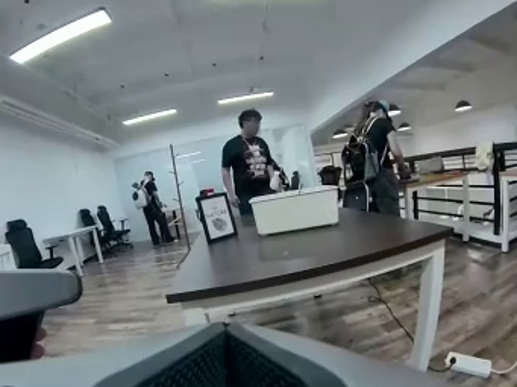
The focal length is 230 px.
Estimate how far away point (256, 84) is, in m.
5.279
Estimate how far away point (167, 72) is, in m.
4.363
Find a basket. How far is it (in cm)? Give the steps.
Location: (293, 208)
Edge pixels: (254, 216), (339, 203)
Span in the image = √((339 − 254)² + (216 − 203)²) = 86 px
Real span ≈ 34.0 cm
Distance = focal length × real span ÷ span in the image = 230 × 34.0 ÷ 86 = 90.9 cm
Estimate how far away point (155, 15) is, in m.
2.732
